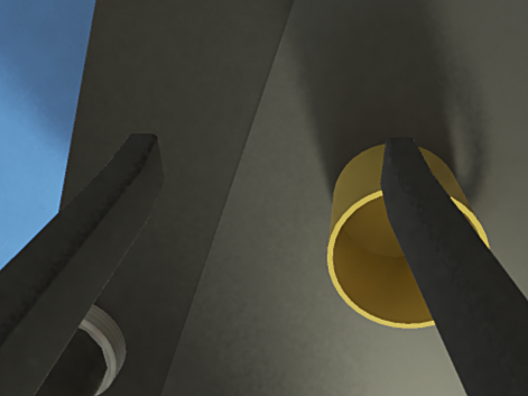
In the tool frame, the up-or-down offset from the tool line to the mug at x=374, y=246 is 6 inches down.
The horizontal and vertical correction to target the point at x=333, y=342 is 1 inch right and 10 inches down.
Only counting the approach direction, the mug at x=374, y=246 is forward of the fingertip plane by 5 inches.
